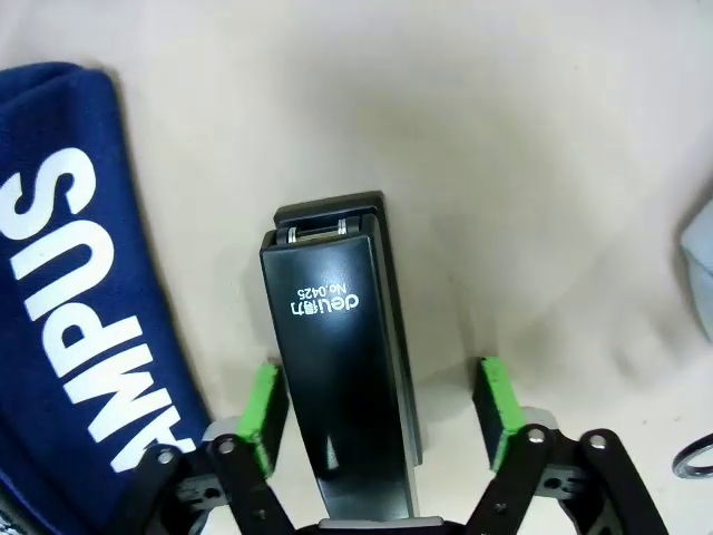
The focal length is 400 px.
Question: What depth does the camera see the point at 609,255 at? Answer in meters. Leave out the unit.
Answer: 0.121

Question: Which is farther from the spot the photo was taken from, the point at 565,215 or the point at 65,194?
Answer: point at 565,215

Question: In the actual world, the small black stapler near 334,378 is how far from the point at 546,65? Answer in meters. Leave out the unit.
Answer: 0.107

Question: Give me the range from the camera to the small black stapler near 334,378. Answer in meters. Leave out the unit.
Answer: 0.106

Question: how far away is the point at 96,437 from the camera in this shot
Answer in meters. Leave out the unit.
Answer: 0.119

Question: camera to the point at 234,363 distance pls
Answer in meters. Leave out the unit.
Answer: 0.150

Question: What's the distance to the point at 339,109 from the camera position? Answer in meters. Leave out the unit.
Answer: 0.108

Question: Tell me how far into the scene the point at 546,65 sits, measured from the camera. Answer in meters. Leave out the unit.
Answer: 0.097

